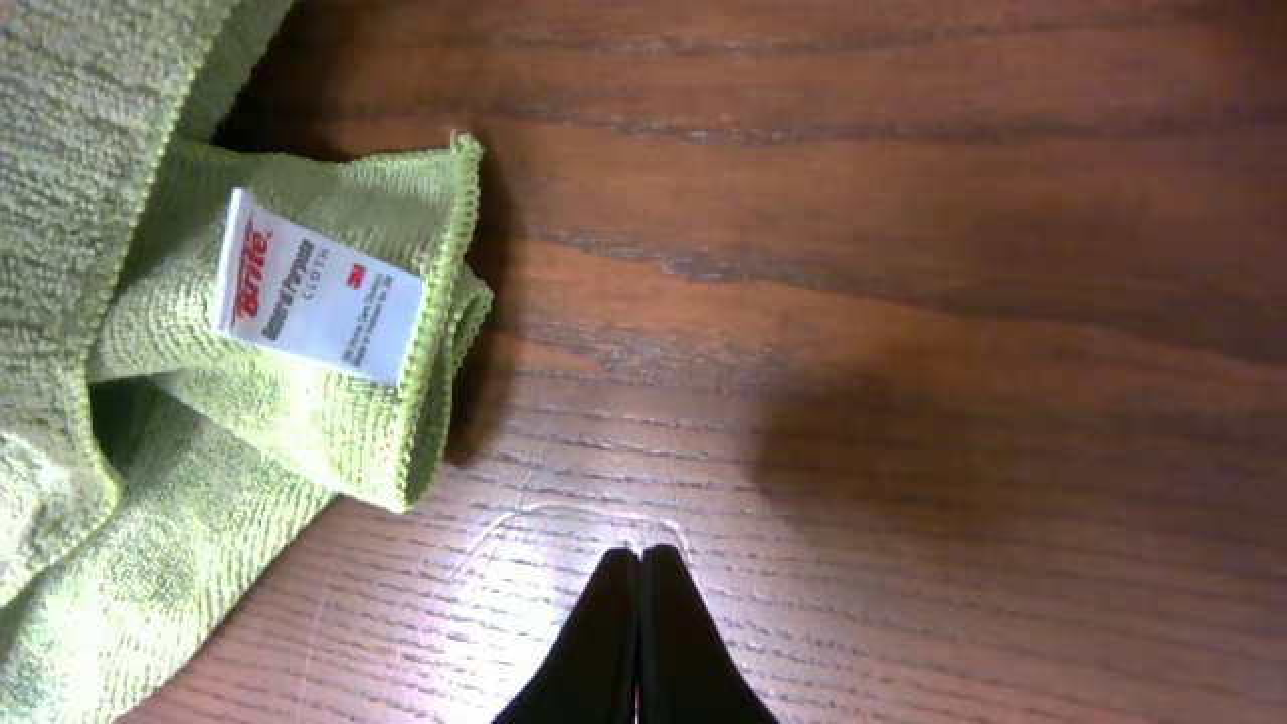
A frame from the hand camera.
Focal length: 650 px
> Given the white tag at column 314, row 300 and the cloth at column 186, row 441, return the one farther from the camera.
the cloth
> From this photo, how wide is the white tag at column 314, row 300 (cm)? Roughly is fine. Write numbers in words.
two centimetres
